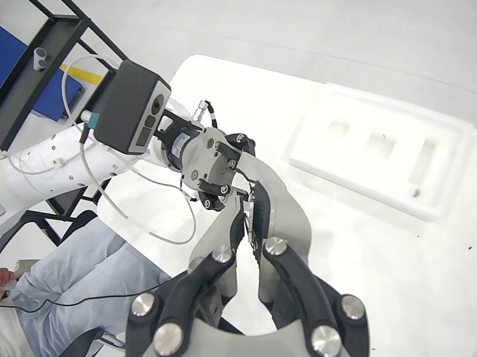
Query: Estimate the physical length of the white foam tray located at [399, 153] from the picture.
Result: 32.1 cm, roughly.
